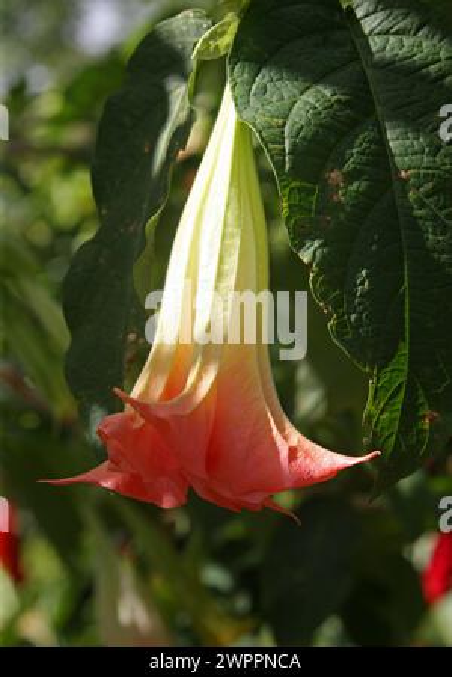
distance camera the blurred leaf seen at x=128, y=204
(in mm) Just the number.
1021
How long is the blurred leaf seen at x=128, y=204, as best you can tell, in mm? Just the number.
224
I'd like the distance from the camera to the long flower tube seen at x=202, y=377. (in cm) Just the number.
92.7
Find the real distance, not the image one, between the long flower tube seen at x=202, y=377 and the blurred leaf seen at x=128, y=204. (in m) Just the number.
0.138
